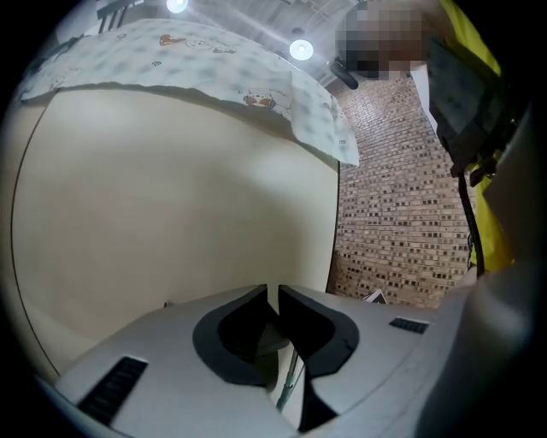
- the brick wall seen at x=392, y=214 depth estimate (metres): 1.229
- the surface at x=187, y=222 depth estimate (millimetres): 175
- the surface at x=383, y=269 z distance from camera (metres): 1.249
